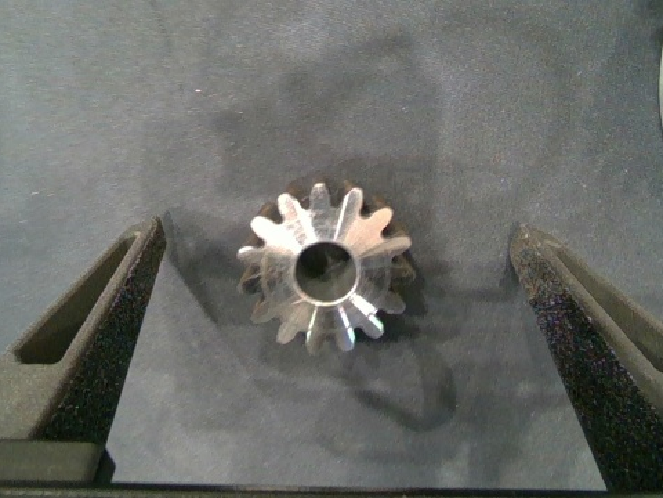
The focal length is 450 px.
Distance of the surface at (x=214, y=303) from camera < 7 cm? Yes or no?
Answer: no
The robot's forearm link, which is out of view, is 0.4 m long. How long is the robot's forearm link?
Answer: 0.4 m
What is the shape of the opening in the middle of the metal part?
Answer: The opening is round.
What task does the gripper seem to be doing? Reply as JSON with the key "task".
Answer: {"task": "positioning the open gripper over a metal gear, probably to pick it up"}
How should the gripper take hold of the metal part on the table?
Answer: Center the open fingers on either side of it and close them gently against its outer edges, keeping it level.
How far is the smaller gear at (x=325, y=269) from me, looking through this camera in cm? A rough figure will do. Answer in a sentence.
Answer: It's 11 cm away.
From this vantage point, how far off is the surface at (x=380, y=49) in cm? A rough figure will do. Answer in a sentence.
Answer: The camera is 12 cm from the surface at (x=380, y=49).
